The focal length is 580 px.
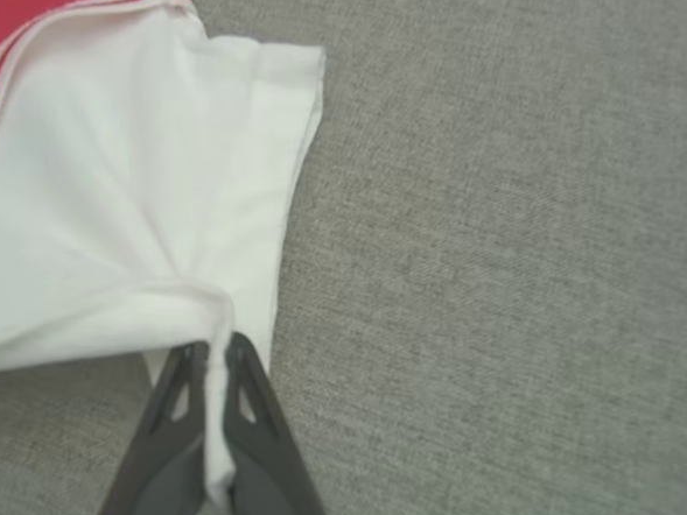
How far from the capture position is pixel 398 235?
0.15 meters

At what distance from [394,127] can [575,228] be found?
51 millimetres

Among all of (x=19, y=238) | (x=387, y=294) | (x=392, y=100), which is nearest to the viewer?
(x=19, y=238)

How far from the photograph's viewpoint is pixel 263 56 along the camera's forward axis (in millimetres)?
156

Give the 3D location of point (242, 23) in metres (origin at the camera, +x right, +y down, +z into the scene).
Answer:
(-0.031, -0.072, 0.177)

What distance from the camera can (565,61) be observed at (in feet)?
0.62

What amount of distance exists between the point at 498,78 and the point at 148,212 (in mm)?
110

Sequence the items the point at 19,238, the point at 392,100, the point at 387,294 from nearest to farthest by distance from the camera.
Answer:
the point at 19,238 < the point at 387,294 < the point at 392,100

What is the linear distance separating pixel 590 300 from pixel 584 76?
72mm

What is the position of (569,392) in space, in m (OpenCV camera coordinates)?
(0.047, 0.029, 0.137)

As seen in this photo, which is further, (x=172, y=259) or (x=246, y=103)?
(x=246, y=103)

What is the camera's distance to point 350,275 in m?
0.14

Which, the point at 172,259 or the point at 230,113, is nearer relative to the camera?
the point at 172,259

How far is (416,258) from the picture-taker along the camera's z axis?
0.482 feet

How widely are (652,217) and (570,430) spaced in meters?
0.06

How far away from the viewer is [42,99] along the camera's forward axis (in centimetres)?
12.9

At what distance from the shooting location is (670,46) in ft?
0.66

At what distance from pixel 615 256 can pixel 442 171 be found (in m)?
0.04

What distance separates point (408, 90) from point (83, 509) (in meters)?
0.14

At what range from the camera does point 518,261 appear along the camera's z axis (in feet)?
0.50

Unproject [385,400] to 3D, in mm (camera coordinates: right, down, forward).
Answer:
(9, 31, 129)

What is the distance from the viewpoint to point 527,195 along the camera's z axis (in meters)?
0.16

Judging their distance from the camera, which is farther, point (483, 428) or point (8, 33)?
point (8, 33)
